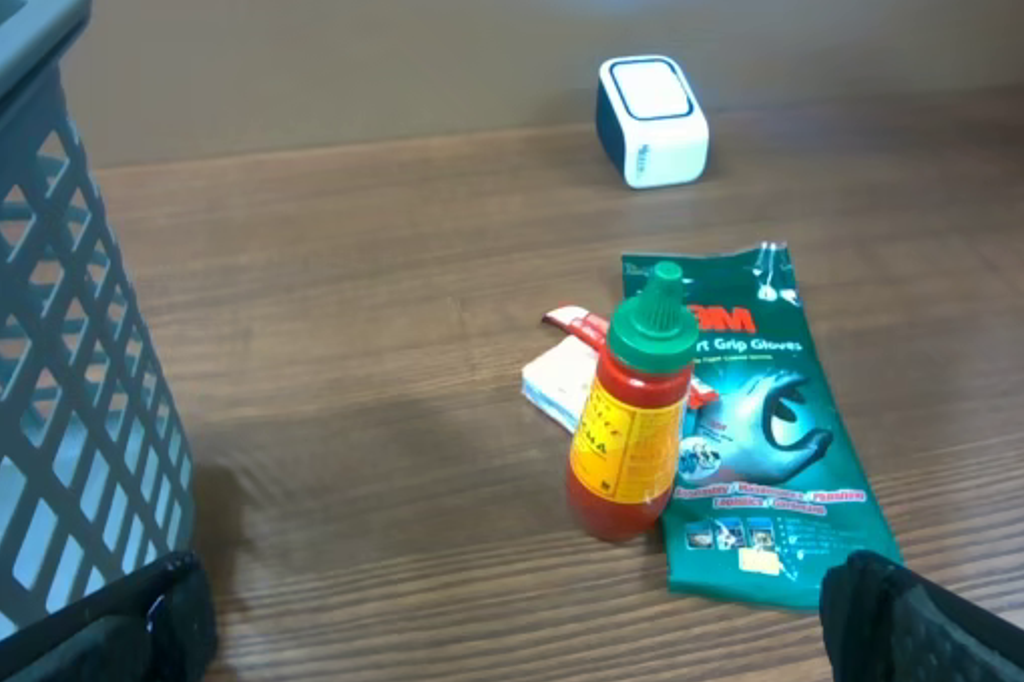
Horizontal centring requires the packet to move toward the left.
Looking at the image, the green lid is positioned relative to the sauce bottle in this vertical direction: up.
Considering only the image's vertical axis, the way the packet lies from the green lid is down.
